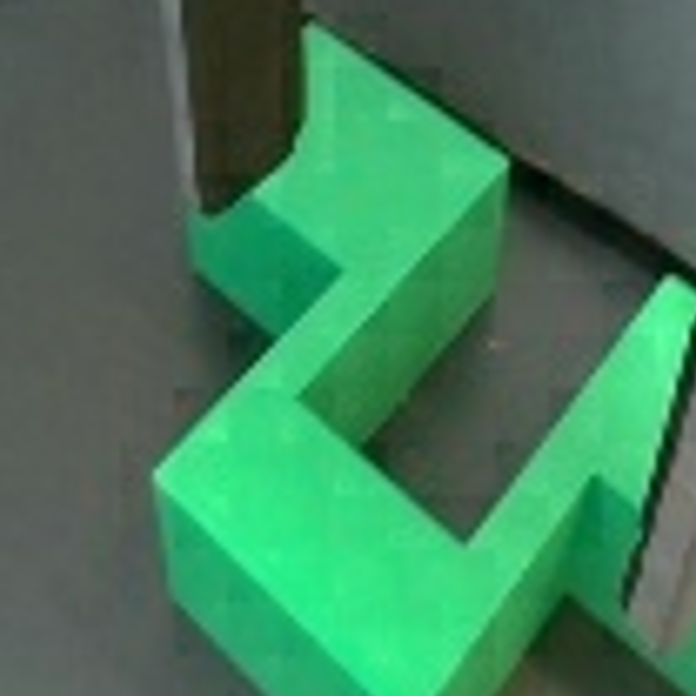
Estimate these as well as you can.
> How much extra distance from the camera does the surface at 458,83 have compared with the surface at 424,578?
approximately 10.7cm
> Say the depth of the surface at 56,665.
approximately 20.4cm
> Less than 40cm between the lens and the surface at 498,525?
yes
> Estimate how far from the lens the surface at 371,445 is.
approximately 23.6cm
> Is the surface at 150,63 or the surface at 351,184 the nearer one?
the surface at 351,184
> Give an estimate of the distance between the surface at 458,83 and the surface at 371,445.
approximately 8.9cm
